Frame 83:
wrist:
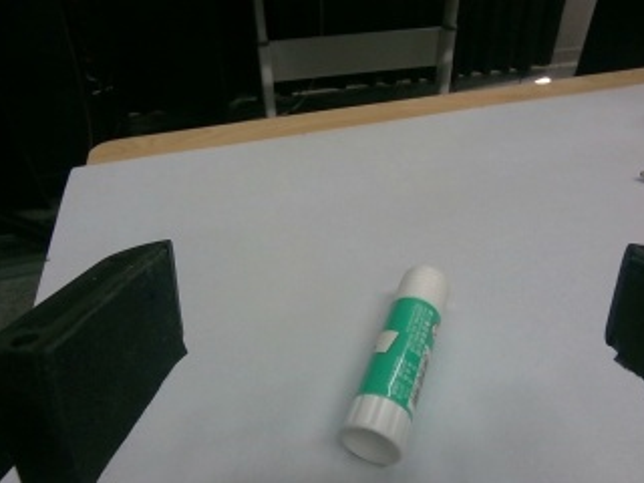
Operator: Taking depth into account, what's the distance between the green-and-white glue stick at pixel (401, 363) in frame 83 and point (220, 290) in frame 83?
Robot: about 121 mm
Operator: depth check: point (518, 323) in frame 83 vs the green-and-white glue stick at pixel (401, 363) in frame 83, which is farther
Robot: point (518, 323) in frame 83
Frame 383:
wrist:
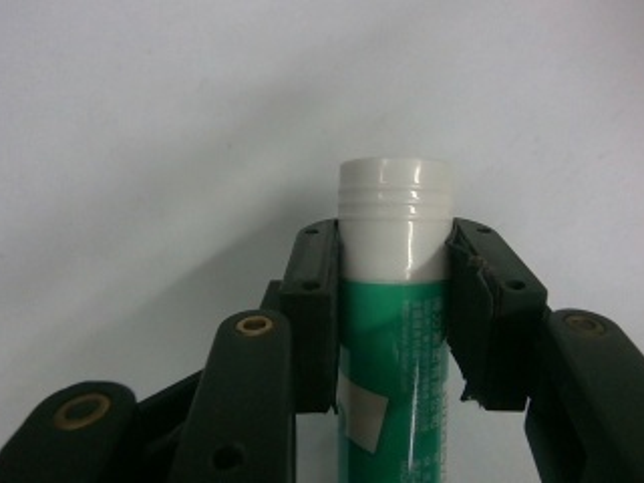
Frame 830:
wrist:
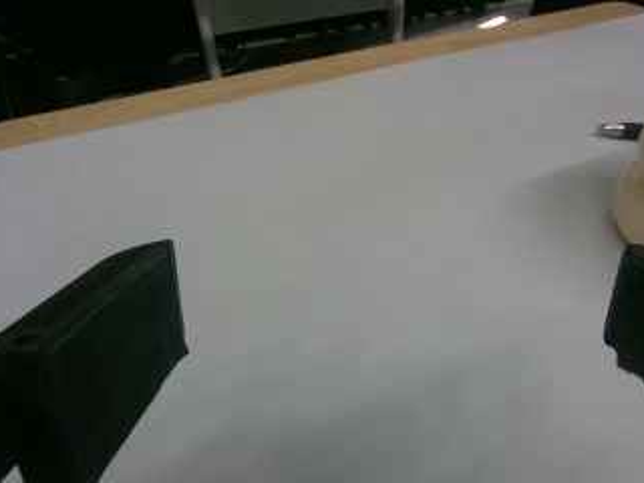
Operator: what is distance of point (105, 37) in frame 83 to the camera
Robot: about 1776 mm
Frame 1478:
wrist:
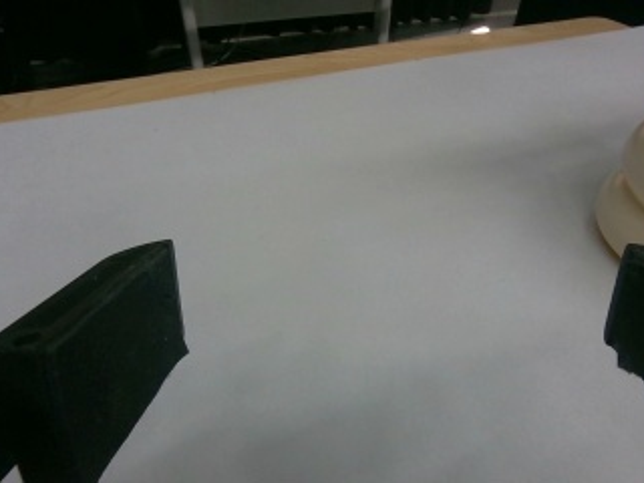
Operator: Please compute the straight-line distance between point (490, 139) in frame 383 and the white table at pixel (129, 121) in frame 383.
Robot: about 126 mm
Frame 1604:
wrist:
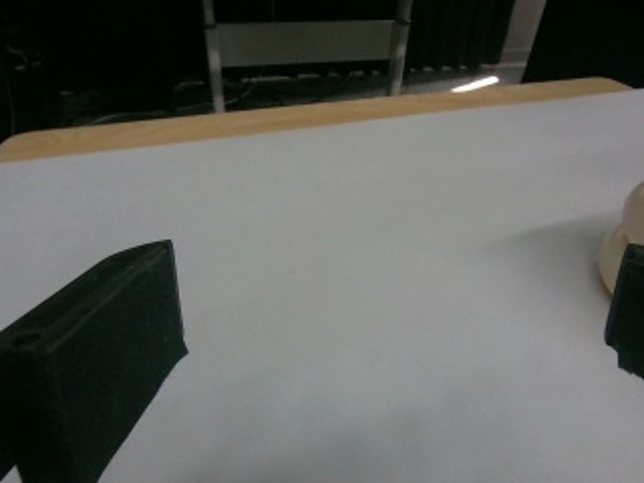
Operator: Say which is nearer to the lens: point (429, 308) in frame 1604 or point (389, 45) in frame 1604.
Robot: point (429, 308) in frame 1604
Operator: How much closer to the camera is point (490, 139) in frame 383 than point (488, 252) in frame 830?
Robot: 84 mm
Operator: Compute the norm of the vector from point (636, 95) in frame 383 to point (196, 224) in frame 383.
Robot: about 160 mm
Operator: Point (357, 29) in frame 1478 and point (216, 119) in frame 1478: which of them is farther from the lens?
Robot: point (357, 29) in frame 1478
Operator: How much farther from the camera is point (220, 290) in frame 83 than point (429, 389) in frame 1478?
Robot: 81 mm
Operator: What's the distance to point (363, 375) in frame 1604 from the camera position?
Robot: about 209 mm
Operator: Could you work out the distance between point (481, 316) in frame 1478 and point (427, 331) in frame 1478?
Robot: about 28 mm
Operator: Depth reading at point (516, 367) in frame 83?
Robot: about 205 mm
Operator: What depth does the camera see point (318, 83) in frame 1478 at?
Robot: about 381 mm
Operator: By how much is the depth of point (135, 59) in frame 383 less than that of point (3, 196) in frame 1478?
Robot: 103 mm
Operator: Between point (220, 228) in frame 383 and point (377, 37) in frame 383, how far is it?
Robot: about 88 mm
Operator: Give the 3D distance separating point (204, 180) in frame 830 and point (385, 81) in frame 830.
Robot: about 195 mm
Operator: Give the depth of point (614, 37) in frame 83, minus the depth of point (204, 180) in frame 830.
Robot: 896 mm
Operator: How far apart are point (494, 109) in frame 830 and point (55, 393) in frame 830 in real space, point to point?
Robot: about 356 mm
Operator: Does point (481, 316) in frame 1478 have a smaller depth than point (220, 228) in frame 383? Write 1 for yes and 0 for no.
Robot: 0
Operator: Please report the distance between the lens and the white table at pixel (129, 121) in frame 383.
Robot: about 158 mm
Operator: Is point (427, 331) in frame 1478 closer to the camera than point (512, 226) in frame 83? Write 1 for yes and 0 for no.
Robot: 1
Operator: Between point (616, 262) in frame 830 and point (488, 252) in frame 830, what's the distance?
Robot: about 67 mm
